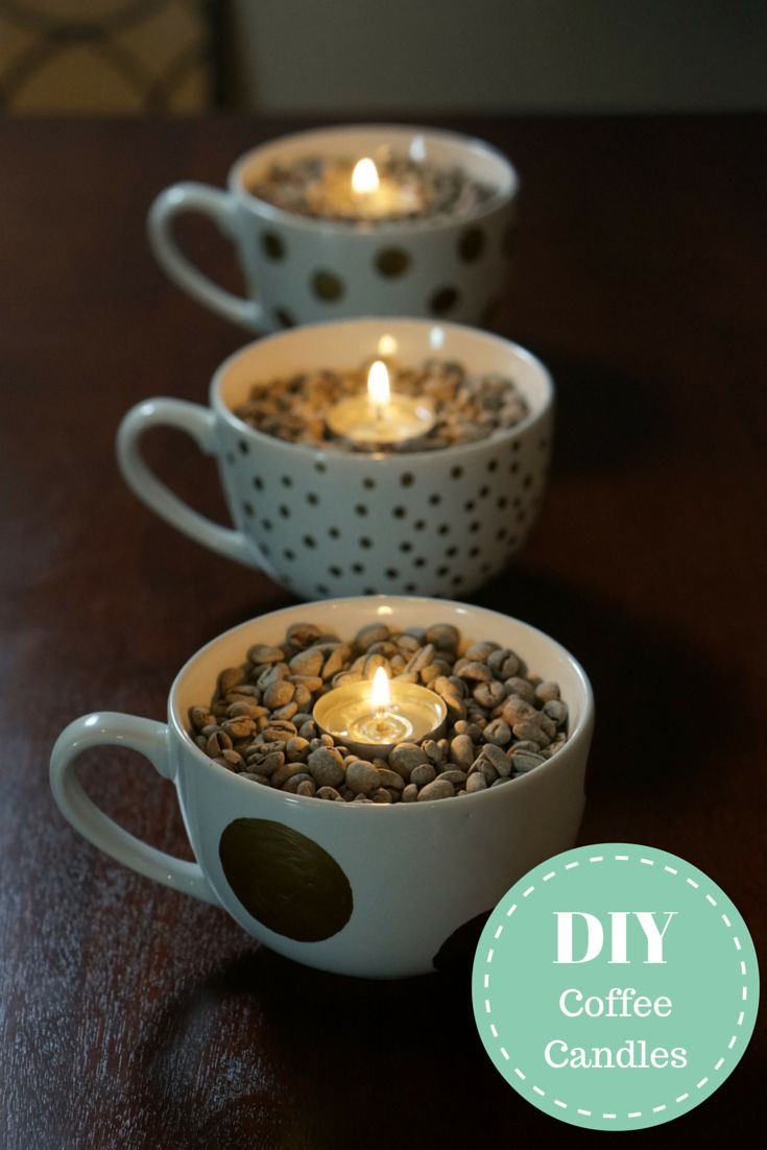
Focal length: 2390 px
depth at the tea light candle seen at <380, 714> (centimetres): 69.7
closer to viewer the spot at <328, 813> vs the spot at <416, 617>: spot at <328, 813>
less depth (the mug with gold polka dot seen at <327, 844> vs the spot at <437, 613>): mug with gold polka dot seen at <327, 844>
the mug with gold polka dot seen at <327, 844> distance from the tea light candle seen at <380, 714> (centimetres): 7.1
line length the pile of coffee beans seen at <410, 770> to the spot at <416, 617> (centimetres): 8.8
the spot at <195, 766>–the spot at <437, 613> distance (centimetres): 12.2
the pile of coffee beans seen at <410, 770> observed depth (centimetres): 67.0
the spot at <195, 766> observed depth (centimetres): 65.4
